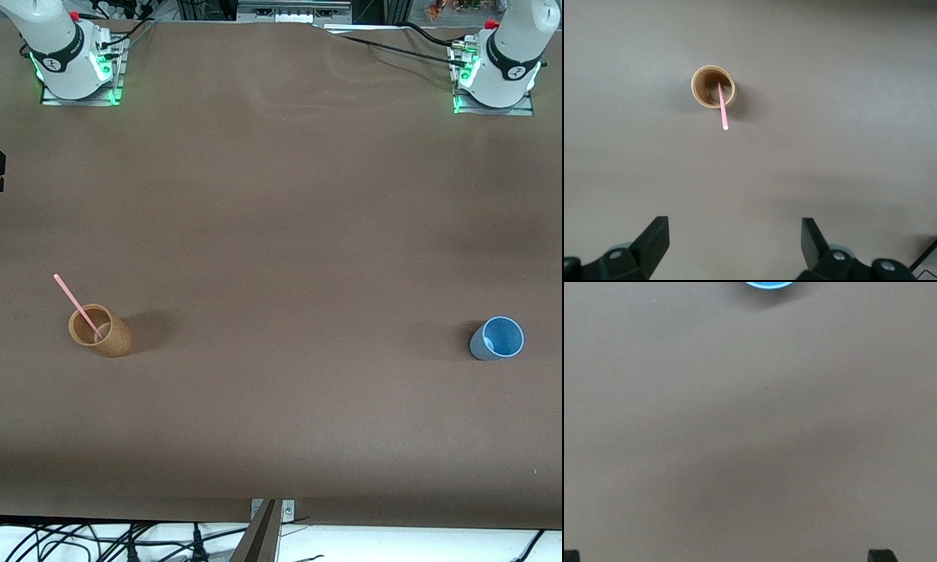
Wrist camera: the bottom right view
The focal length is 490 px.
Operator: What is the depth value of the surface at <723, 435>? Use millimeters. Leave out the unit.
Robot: 558
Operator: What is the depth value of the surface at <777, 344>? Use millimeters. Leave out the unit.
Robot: 533
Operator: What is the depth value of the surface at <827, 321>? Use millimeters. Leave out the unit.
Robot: 528
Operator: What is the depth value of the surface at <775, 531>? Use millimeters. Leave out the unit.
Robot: 591
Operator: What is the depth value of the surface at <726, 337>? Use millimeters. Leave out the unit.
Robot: 529
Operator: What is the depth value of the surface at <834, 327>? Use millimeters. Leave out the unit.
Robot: 529
